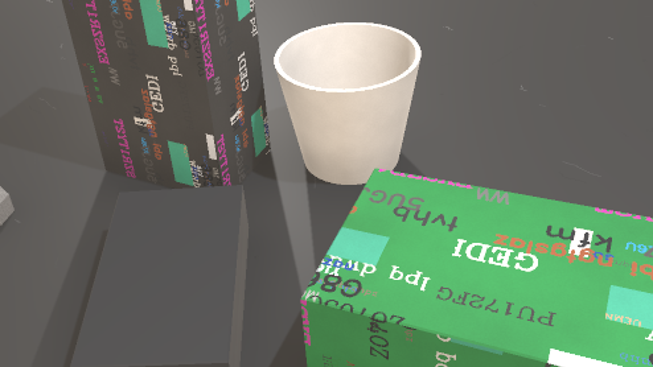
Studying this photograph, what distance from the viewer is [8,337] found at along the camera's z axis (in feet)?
1.379

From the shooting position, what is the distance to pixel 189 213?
0.443 metres

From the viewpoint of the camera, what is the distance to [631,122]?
0.552 meters

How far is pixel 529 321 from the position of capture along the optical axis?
0.331 m

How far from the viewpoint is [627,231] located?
14.58 inches

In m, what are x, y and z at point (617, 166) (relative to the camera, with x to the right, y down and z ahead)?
(0.177, -0.010, 0.514)

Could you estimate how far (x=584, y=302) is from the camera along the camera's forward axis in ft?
1.107

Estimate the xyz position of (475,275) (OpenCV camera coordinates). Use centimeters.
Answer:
(6.2, 3.9, 35.2)

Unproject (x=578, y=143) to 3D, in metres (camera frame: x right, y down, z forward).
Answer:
(0.160, -0.026, 0.536)

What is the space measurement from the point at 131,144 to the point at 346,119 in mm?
143

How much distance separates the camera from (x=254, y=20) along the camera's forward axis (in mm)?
488

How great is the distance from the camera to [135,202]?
45.3 centimetres

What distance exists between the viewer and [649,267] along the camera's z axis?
1.155ft
